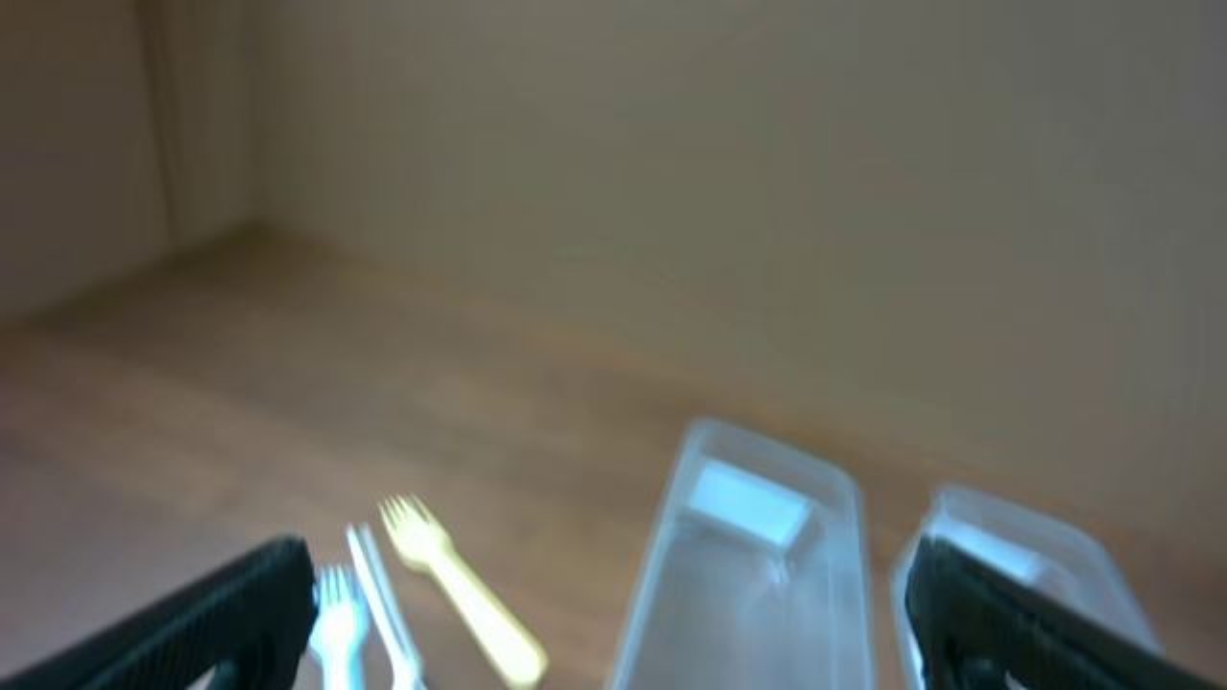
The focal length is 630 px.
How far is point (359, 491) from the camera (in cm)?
46.9
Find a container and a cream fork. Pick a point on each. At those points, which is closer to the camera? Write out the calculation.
Container: pixel (748, 620), depth ≈ 46.2 cm
Cream fork: pixel (512, 650), depth ≈ 39.3 cm
Compare the depths: 39.3 < 46.2
Closer: cream fork
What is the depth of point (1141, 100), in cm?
48.2
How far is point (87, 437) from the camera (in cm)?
44.8
